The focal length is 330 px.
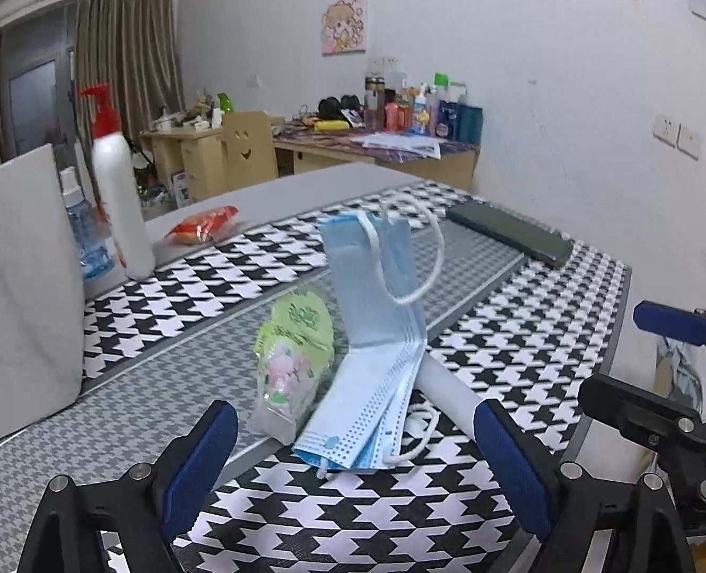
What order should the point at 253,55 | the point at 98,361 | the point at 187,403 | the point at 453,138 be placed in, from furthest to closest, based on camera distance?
the point at 253,55 → the point at 453,138 → the point at 98,361 → the point at 187,403

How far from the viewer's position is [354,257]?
0.527ft

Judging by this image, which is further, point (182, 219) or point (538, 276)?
point (182, 219)

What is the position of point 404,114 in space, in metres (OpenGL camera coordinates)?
(0.193, 0.654, -1.107)

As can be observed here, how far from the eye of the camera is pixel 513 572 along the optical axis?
0.09m

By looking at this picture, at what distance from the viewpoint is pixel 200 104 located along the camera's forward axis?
7.370ft

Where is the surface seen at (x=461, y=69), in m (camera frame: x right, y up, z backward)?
(0.397, 0.818, -0.971)

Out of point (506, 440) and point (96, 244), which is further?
point (96, 244)

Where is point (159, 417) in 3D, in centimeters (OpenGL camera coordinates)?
(-11.5, -7.5, -15.7)

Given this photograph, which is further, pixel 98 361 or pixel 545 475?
pixel 98 361

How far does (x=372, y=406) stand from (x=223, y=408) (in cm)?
7.7

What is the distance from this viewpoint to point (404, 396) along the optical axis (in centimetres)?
15.2

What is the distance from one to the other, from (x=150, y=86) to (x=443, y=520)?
13.029 ft

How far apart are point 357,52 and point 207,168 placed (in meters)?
0.98

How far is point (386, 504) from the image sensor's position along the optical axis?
0.413 feet

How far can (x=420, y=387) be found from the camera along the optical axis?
0.591 ft

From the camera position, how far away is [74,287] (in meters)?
0.21

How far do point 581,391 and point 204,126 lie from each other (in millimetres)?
2061

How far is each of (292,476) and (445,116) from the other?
1208 mm

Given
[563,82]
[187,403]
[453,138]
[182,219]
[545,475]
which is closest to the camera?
[545,475]

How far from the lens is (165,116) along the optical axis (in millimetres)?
2260

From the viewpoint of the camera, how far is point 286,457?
0.15 meters

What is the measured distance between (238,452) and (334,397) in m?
0.06
